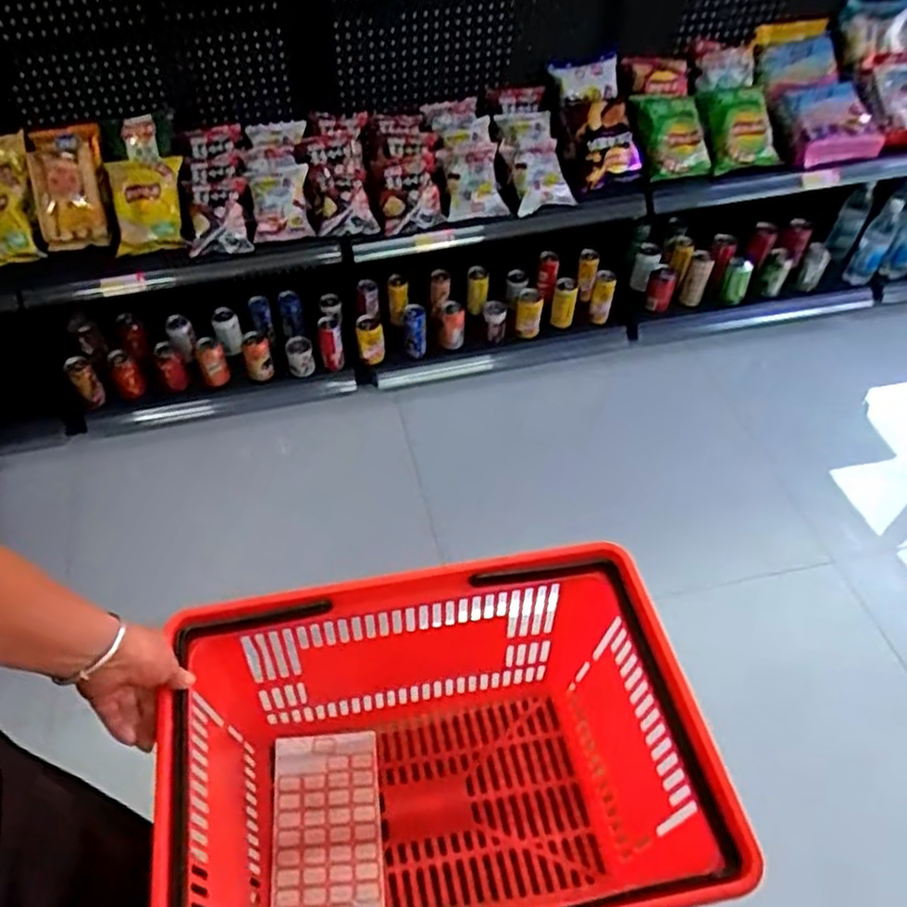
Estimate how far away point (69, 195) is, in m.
1.55
